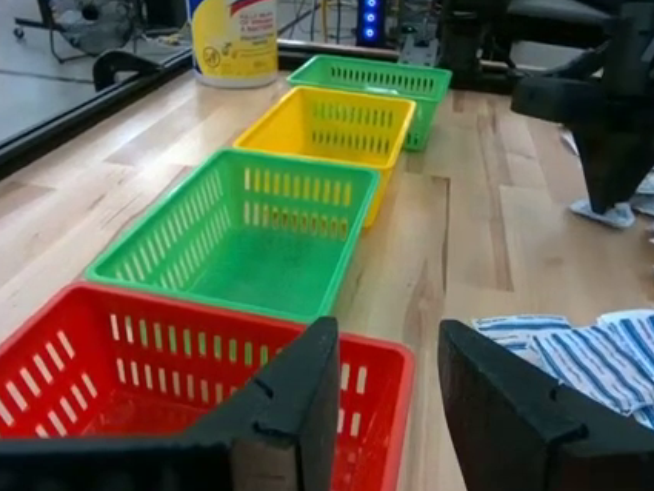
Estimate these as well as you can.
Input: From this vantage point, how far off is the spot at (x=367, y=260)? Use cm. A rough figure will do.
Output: 35
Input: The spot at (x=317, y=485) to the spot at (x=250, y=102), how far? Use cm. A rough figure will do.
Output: 57
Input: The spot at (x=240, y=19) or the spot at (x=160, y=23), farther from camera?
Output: spot at (x=160, y=23)
